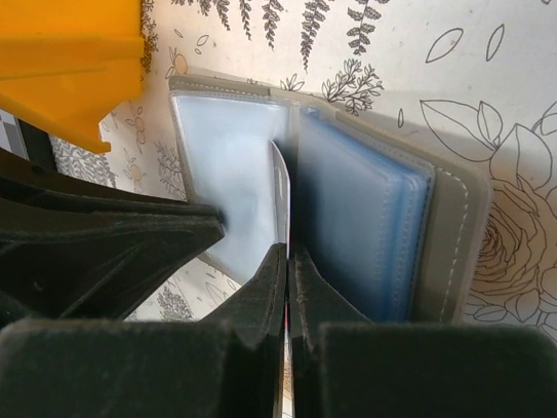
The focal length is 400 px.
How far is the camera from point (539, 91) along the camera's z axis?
97mm

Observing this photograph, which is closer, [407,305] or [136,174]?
[407,305]

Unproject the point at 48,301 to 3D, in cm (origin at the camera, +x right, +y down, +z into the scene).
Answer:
(-9.3, 3.7, 16.5)

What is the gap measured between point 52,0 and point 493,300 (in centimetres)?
20.3

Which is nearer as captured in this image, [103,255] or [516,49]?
[516,49]

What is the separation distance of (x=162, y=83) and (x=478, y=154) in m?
0.161

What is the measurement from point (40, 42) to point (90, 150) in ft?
0.201

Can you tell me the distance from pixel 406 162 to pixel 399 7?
0.047 meters

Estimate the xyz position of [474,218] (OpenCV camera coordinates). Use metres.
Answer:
(0.053, 0.003, 0.107)

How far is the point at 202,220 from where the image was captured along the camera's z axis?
0.194 metres

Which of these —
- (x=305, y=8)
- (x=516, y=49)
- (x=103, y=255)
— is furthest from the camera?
(x=103, y=255)

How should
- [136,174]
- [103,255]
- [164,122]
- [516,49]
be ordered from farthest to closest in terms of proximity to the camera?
1. [136,174]
2. [164,122]
3. [103,255]
4. [516,49]

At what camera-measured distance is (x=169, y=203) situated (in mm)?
194

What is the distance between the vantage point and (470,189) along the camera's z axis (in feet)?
0.349

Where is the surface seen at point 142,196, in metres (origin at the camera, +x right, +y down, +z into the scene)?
(-0.063, -0.006, 0.189)

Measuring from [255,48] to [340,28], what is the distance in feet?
0.134

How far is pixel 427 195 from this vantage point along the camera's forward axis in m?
0.103

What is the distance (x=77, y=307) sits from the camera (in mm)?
174

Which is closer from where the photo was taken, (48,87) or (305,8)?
(305,8)

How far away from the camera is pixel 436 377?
0.031m

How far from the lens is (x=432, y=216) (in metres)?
0.107

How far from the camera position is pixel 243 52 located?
0.535ft

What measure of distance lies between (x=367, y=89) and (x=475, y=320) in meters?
0.084
